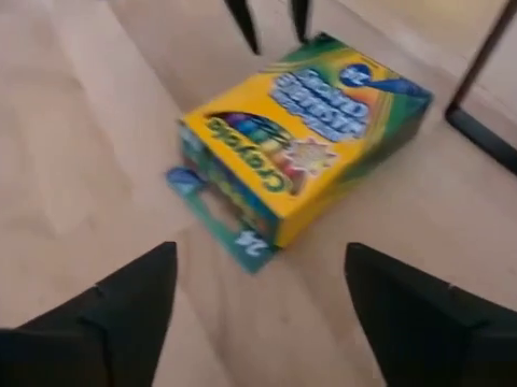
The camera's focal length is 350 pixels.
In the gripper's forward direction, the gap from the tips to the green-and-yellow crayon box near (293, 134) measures 7 centimetres.
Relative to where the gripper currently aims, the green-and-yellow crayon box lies 2 centimetres to the right and 2 centimetres up.
